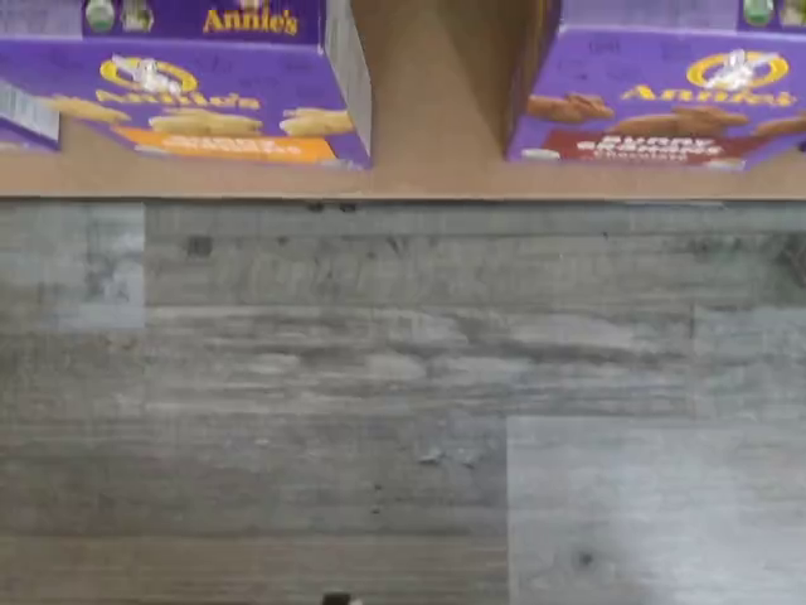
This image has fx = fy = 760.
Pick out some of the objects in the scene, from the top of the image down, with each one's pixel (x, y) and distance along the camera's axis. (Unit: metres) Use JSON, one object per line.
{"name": "purple snack box", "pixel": [270, 81], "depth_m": 0.284}
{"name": "purple snack box", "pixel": [718, 85], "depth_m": 0.290}
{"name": "purple snack box", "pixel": [27, 124], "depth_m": 0.415}

